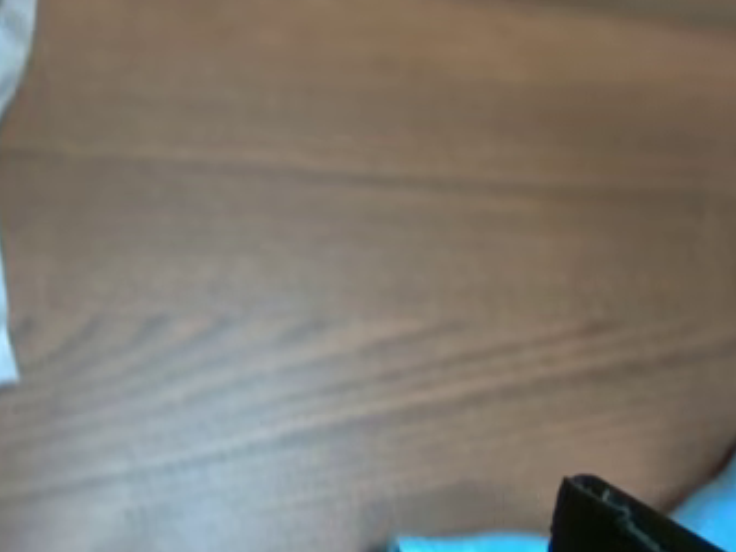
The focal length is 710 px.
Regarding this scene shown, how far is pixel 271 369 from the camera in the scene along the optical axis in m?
0.352

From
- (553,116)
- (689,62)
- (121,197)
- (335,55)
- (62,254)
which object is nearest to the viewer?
(62,254)

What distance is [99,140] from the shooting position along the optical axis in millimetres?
359

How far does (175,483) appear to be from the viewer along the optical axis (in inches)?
12.33

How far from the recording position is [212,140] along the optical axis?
38.8 cm

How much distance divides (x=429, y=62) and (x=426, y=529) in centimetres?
29.4

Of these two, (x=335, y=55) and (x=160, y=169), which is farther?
(x=335, y=55)

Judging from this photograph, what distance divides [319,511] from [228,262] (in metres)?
0.131

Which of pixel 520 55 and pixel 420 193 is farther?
pixel 520 55

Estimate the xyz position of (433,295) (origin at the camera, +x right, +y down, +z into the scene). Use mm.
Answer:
(35, 11, 410)

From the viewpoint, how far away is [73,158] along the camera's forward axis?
349 mm

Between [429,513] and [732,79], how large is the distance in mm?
453

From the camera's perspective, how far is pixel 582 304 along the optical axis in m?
0.452

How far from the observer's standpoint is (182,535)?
30.6cm

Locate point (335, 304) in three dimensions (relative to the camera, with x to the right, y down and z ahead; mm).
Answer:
(-19, 15, 381)

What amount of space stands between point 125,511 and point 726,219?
44.9 cm

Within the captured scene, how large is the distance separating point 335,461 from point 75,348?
0.136 metres

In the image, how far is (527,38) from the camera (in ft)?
1.736

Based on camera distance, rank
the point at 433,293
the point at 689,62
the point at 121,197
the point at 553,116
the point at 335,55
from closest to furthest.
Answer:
the point at 121,197 → the point at 433,293 → the point at 335,55 → the point at 553,116 → the point at 689,62

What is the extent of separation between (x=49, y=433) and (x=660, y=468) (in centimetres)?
33.2

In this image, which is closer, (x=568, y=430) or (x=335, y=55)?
(x=568, y=430)

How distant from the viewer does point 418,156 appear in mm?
444

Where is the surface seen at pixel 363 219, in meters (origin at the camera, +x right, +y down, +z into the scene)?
(-0.004, -0.033, 0.410)
